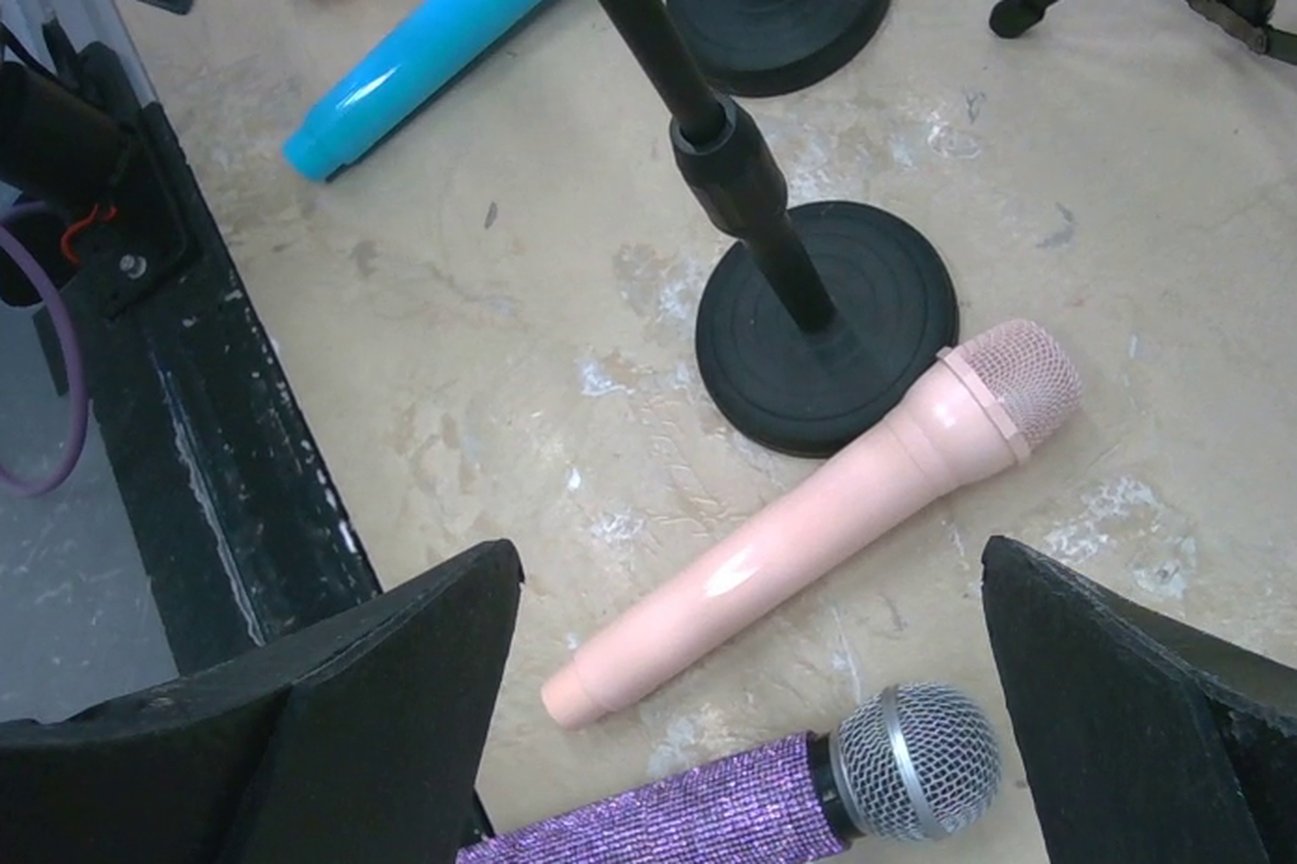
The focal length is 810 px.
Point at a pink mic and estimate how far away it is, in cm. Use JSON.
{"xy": [991, 400], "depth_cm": 27.0}
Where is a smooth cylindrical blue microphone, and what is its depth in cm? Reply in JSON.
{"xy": [409, 83], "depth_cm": 41.6}
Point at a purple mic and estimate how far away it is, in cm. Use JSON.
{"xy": [767, 810], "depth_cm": 26.8}
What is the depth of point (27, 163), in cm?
43.4
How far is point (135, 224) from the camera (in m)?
0.468
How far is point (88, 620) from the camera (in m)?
0.418
